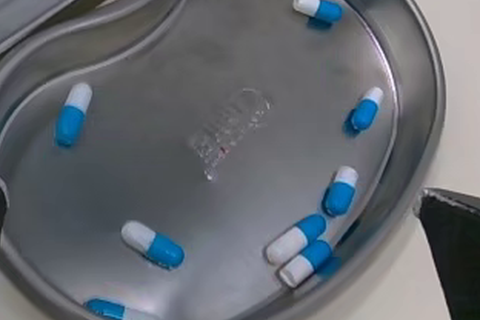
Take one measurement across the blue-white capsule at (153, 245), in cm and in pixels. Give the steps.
Actual span ≈ 2.0 cm
Edge pixels: (125, 226), (180, 263)
Span in pixels = √((180 − 125)² + (263 − 226)²) = 66 px
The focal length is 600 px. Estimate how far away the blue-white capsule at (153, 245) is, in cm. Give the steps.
Distance from the camera = focal length × actual span ÷ span in pixels = 600 × 2.0 ÷ 66 = 18.2 cm
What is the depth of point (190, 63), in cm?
21.2
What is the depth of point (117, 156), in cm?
19.3
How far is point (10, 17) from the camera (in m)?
0.179
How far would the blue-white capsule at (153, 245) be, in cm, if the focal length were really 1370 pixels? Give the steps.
Distance from the camera = focal length × actual span ÷ span in pixels = 1370 × 2.0 ÷ 66 = 41.5 cm
